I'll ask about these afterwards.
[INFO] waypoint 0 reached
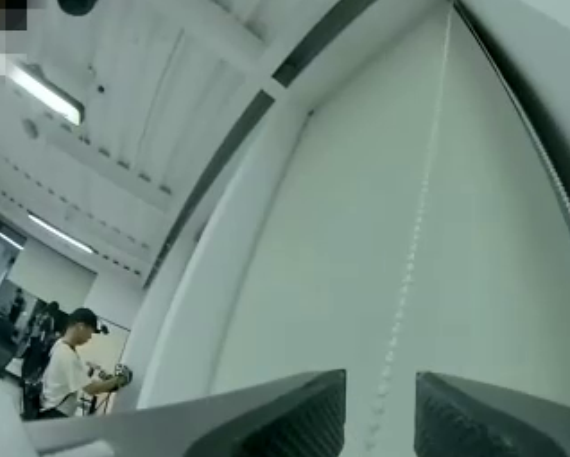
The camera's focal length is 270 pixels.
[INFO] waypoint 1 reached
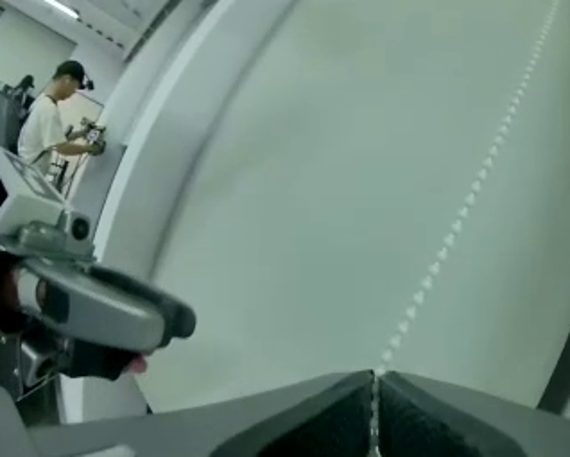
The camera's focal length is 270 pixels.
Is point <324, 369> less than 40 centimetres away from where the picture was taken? yes
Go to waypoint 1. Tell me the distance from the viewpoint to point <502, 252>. 17.5 centimetres
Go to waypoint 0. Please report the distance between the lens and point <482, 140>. 26.2 centimetres
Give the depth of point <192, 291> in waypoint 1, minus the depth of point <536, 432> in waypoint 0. 46.0 centimetres
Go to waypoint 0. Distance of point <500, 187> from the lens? 21.1 centimetres
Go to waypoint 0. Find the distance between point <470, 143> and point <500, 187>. 9.6 centimetres
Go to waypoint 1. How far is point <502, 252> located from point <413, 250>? 8.4 centimetres
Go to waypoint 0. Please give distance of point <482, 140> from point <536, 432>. 33.1 centimetres
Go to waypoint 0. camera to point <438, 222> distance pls 26.7 centimetres
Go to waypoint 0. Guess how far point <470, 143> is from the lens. 27.9 centimetres
